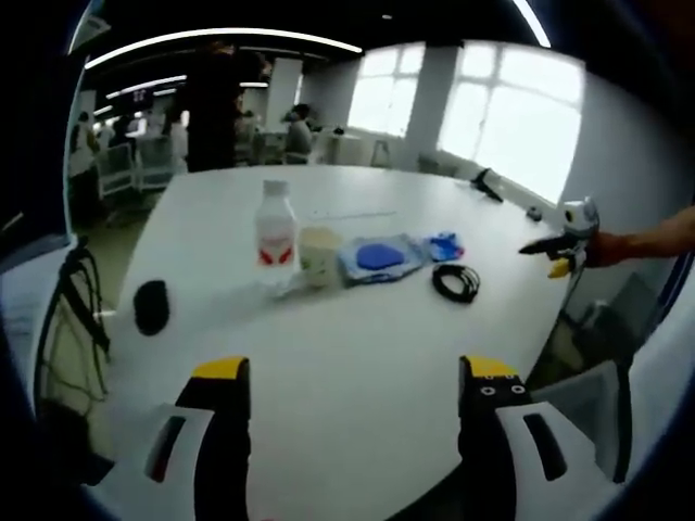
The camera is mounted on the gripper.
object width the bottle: 5.3cm.
